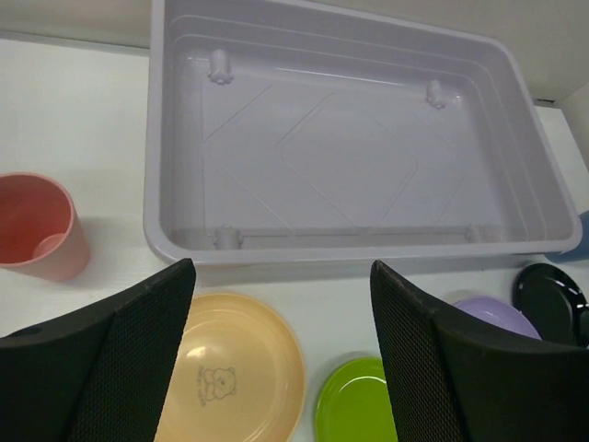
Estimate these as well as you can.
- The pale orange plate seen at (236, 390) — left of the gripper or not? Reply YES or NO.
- YES
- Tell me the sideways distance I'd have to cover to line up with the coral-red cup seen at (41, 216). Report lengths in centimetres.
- 26.5 centimetres to the left
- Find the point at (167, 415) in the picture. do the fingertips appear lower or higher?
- higher
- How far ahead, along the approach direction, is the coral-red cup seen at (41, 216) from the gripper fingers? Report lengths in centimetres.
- 16.4 centimetres
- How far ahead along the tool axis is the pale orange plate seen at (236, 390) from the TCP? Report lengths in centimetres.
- 3.4 centimetres
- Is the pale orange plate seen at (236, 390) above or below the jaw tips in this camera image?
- below
